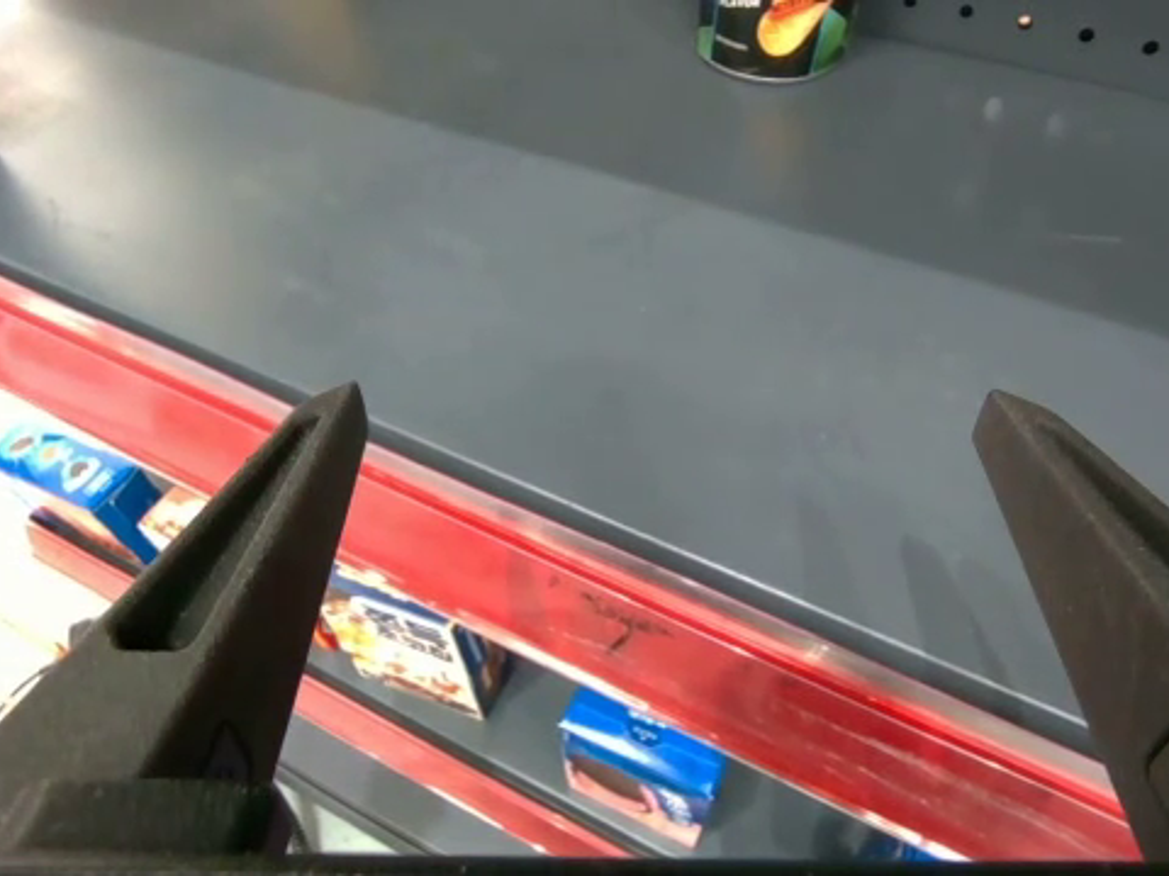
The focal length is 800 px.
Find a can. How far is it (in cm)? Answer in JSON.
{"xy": [773, 40], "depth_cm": 29.5}
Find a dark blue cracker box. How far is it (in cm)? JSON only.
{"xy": [641, 767], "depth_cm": 38.0}
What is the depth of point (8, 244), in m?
0.260
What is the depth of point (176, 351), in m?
0.231
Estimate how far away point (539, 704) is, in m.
0.489
